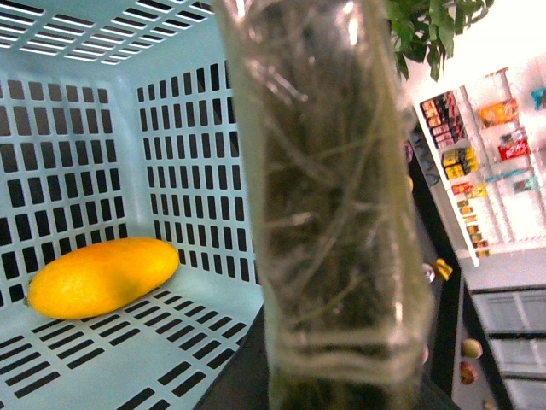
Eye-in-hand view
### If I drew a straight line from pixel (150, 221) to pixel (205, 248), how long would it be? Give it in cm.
about 6.9 centimetres

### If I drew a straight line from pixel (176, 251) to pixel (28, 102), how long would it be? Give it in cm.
about 17.3 centimetres

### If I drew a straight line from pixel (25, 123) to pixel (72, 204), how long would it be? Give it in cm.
about 7.4 centimetres

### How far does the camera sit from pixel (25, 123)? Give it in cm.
about 26.5 centimetres

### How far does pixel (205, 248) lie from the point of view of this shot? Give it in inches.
about 12.7 inches

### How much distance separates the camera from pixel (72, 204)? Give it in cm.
about 29.9 centimetres

